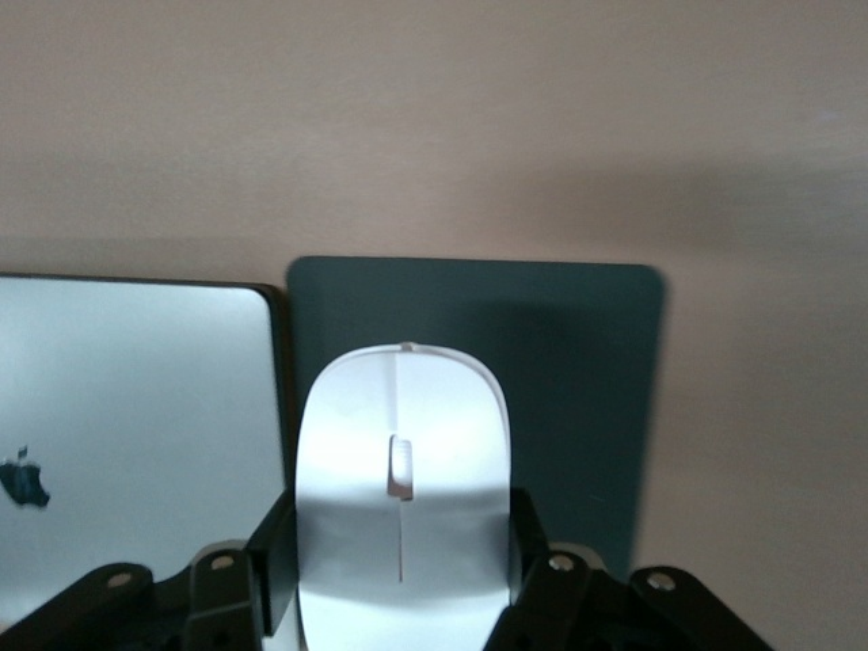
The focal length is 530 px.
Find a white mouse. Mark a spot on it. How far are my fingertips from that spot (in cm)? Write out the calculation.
Where the fingertips would meet: at (405, 530), depth ≈ 16.4 cm
White mouse: at (402, 471), depth ≈ 13.3 cm
Ahead = object depth - fingertip depth = 13.3 - 16.4 = -3.1 cm
Right of the fingertips ≈ 0.1 cm
Down from the fingertips ≈ -2.7 cm
Distance = √(ahead² + right² + down²) = √((-3.1)² + 0.1² + (-2.7)²) = 4.1 cm
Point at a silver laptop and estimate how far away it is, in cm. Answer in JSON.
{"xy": [140, 412], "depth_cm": 25.3}
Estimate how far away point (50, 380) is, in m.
0.258
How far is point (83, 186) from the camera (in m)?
0.239
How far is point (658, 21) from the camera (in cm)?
18.6
